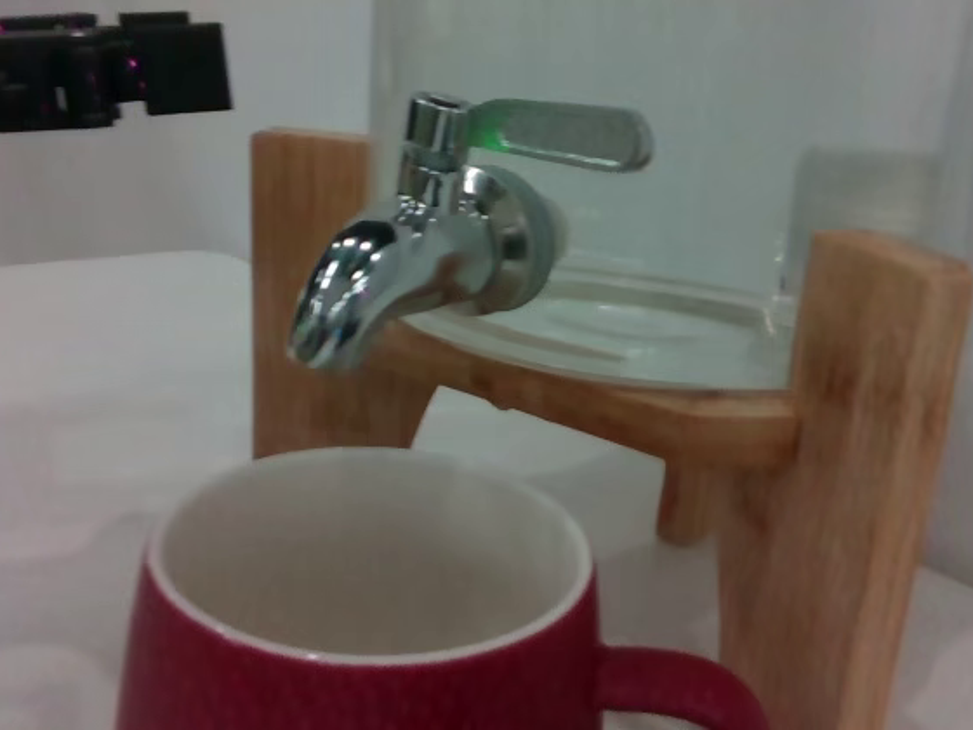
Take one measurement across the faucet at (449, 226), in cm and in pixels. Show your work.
True size ~ 6.6 cm
Edges: (332, 368), (552, 103)
Size in pixels = sqrt((552 - 332)**2 + (368 - 103)**2) = 344 px
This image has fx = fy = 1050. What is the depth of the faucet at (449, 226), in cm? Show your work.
Depth = focal length * true size / size in pixels = 1050 * 6.6 / 344 = 20.1 cm
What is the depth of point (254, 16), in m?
0.665
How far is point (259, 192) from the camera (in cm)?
29.9
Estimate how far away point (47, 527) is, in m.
0.362
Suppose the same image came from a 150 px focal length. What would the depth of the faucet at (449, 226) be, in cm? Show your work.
Depth = focal length * true size / size in pixels = 150 * 6.6 / 344 = 2.9 cm
